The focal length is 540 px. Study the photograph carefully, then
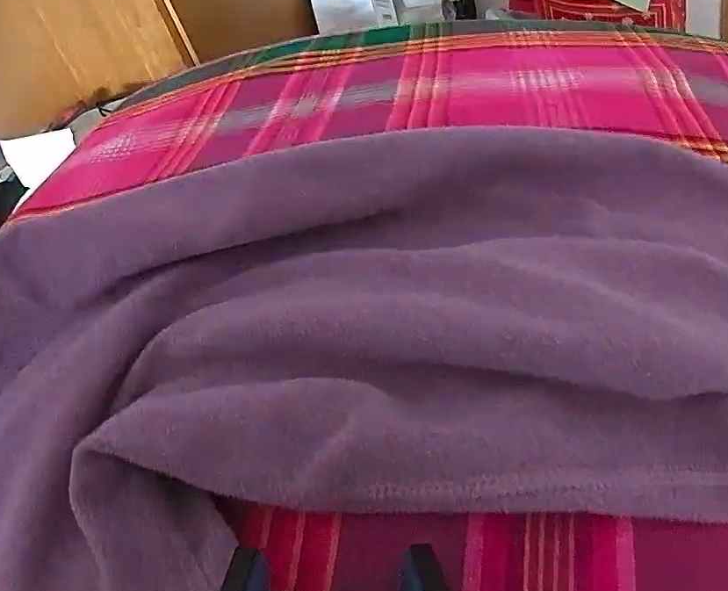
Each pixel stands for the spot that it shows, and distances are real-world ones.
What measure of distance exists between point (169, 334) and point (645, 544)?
0.495 ft

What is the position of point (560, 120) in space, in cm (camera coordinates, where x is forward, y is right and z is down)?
(24.3, 9.5, -8.9)

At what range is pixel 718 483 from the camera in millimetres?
103

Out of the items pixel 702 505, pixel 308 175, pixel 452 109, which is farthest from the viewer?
pixel 452 109

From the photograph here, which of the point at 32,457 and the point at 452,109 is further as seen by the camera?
the point at 452,109

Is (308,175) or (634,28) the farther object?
(634,28)

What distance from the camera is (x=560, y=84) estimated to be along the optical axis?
27.0 centimetres

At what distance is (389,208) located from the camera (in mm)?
181

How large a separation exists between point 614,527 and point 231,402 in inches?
4.04

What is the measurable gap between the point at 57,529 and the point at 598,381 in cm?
15.4

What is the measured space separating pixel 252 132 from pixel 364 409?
8.76 inches

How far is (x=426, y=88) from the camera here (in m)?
0.29

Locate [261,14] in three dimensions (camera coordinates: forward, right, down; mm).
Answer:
(1070, -211, -639)

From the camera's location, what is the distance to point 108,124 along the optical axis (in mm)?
398

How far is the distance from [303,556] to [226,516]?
27 mm

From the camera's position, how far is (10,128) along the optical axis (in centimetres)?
121.0

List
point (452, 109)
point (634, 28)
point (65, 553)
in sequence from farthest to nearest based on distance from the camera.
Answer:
point (634, 28)
point (452, 109)
point (65, 553)

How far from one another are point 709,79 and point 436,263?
25.3 centimetres

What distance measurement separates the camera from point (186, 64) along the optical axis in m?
0.91

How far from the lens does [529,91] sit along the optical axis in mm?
269

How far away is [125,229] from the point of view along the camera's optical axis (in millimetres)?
184

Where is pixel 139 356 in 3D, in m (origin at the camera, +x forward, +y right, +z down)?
(0.164, -0.073, 0.018)

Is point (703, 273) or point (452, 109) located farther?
point (452, 109)
